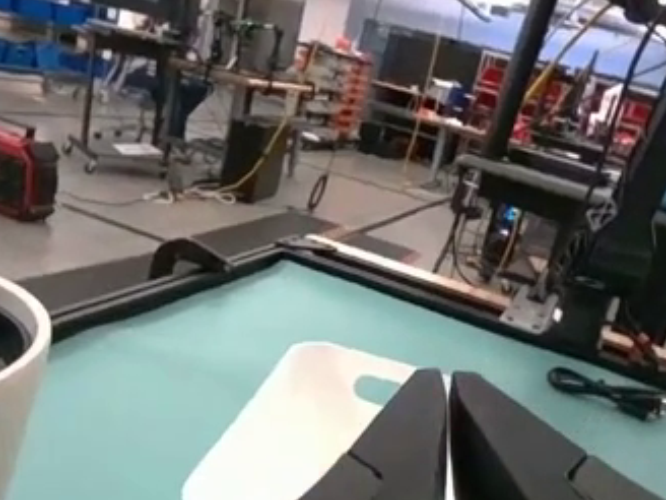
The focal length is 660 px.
[INFO] depth margin the surface at 380,13 over the surface at 116,484: 5.13 meters
[INFO] depth margin the surface at 496,31 over the surface at 80,427: 4.83 meters
[INFO] the surface at 39,55 distance from viewpoint: 5.44 meters
[INFO] range to the surface at 350,118: 5.49 meters
[INFO] the surface at 197,161 camera range: 4.87 meters
